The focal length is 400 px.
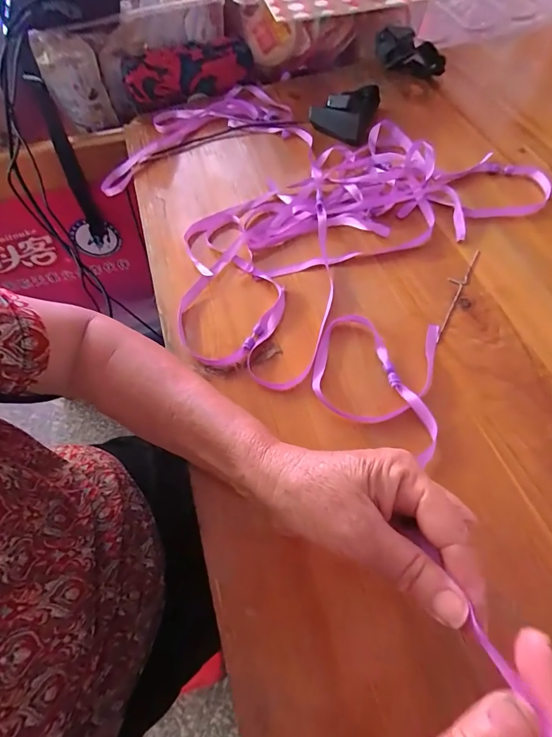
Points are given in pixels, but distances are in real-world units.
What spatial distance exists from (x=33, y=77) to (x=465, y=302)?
2.026 ft

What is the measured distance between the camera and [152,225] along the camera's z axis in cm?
48.0

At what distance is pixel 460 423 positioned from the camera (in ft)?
1.048

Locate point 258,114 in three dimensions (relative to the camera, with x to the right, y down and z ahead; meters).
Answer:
(-0.025, -0.346, 0.549)

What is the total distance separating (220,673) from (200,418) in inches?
32.98

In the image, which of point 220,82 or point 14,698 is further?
point 220,82

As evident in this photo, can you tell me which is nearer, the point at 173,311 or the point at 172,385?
the point at 172,385

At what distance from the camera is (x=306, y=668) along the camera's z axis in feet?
0.819

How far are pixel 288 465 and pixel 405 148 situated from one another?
0.444m

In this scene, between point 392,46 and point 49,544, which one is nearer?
point 49,544

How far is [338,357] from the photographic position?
355 millimetres

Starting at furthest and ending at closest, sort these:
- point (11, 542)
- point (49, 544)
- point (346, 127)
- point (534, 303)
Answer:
point (346, 127)
point (534, 303)
point (49, 544)
point (11, 542)

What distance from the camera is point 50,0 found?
1.644ft

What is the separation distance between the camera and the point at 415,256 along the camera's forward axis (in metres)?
0.411

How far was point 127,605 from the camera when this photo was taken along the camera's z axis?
0.361 meters

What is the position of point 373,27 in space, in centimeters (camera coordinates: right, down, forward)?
(15.3, -53.5, 63.1)

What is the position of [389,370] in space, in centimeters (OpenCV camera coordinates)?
(9.4, 0.1, 33.4)

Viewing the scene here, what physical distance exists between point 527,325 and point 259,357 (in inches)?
9.44

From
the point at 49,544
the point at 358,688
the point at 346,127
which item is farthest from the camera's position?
the point at 346,127

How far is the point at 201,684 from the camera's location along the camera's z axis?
2.728ft

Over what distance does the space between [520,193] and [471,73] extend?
0.300 m

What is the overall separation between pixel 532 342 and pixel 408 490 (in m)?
0.233

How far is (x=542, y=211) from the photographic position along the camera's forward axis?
429 millimetres
